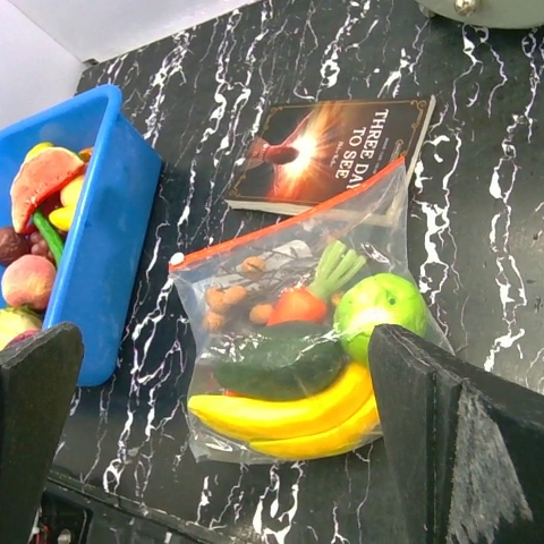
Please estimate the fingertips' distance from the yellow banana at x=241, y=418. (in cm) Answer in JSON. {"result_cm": 24.3}
